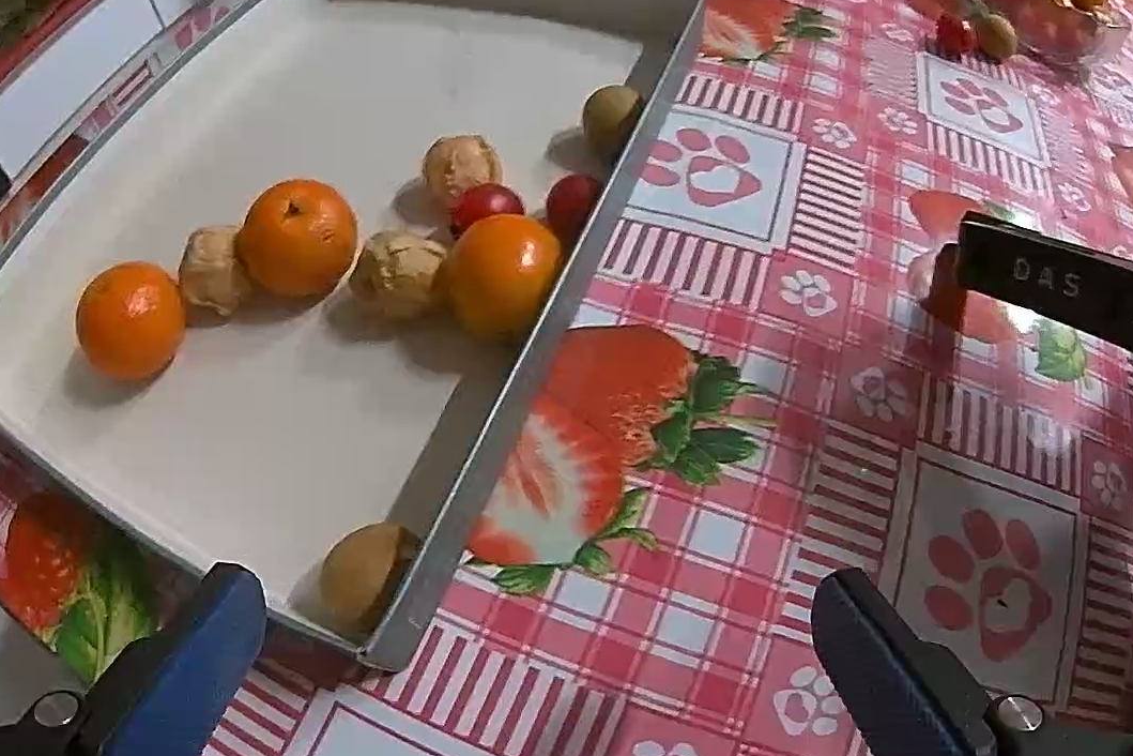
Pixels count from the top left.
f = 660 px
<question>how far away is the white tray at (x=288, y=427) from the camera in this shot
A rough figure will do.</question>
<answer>19 centimetres</answer>
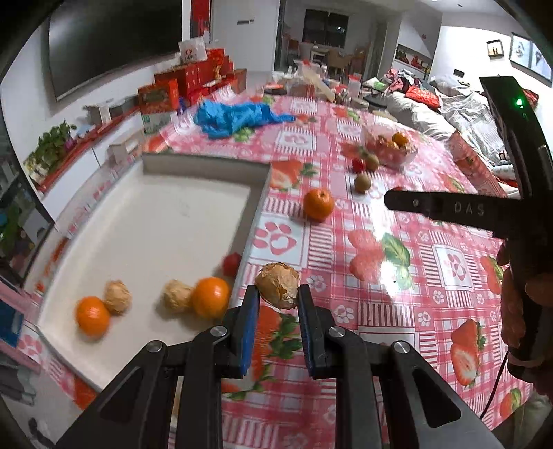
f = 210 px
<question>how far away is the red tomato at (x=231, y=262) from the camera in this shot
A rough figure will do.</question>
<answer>19 centimetres</answer>
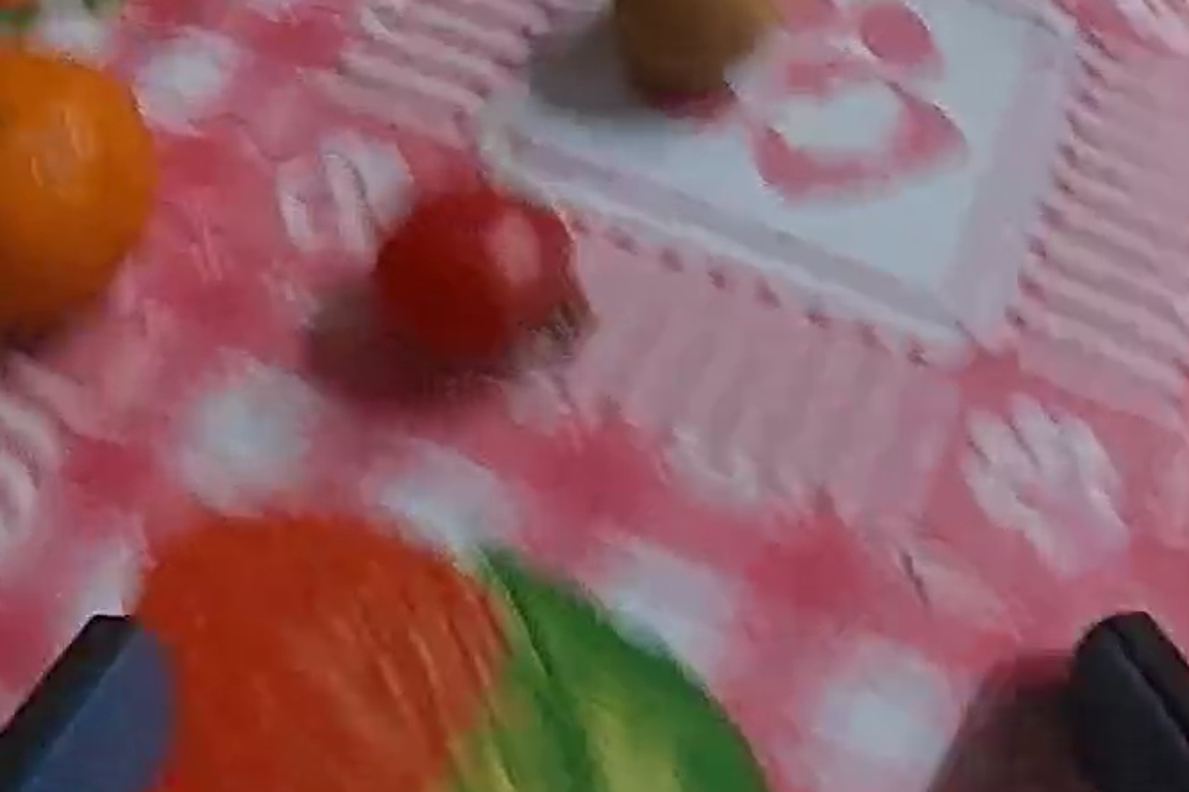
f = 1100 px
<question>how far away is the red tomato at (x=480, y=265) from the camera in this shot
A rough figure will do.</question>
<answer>12 centimetres</answer>
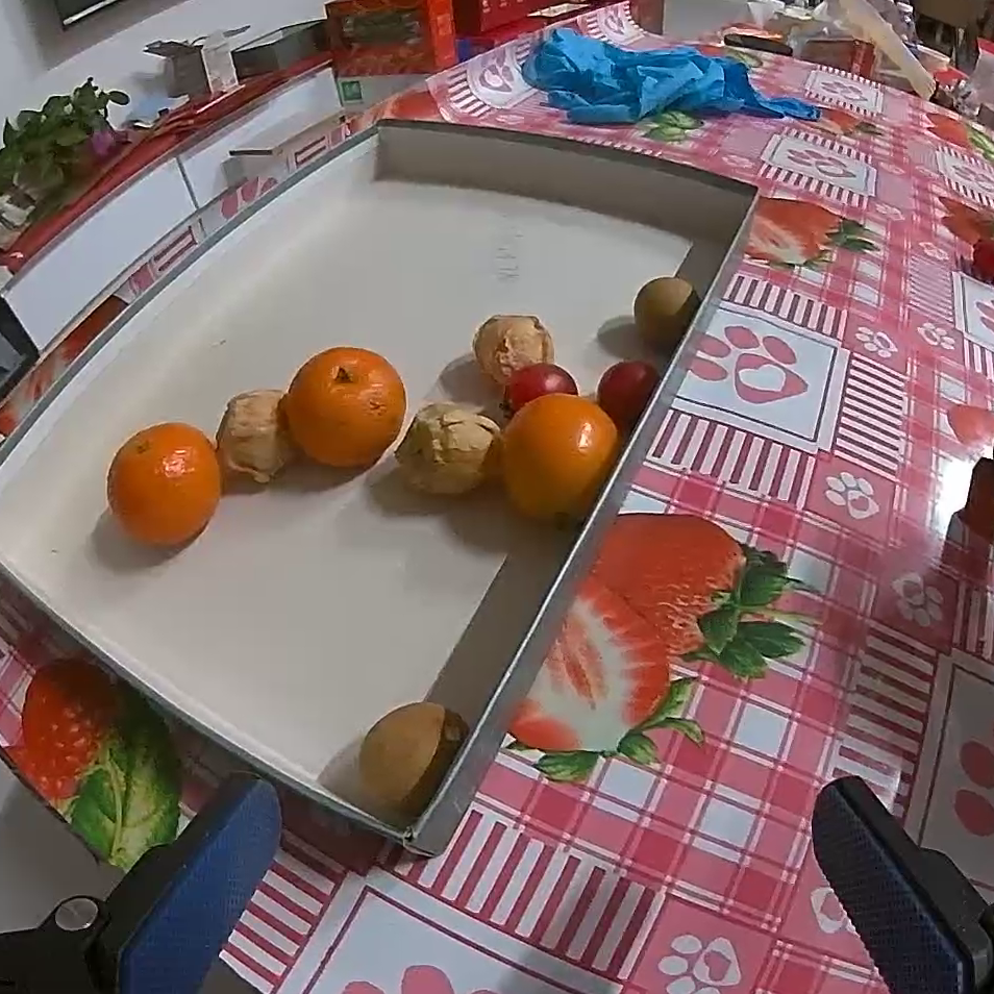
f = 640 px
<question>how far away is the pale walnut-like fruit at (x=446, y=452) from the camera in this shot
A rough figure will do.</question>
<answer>17 centimetres</answer>
